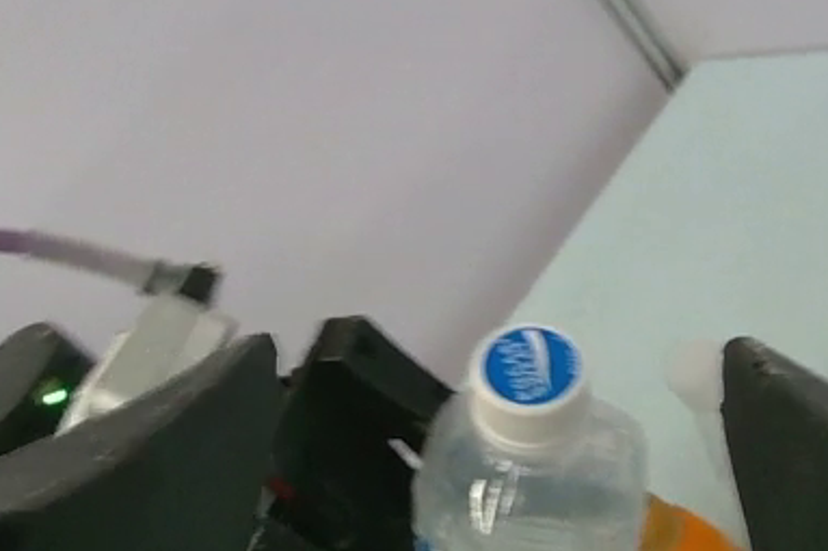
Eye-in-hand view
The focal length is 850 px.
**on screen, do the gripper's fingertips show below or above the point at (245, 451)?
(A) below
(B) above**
(B) above

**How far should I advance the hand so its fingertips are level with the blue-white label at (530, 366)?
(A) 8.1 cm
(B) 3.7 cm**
(B) 3.7 cm

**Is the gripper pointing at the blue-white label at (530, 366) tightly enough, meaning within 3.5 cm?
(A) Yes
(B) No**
(B) No

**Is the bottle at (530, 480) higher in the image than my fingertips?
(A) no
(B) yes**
(A) no

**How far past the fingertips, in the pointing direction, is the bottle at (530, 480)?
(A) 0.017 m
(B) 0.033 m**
(A) 0.017 m

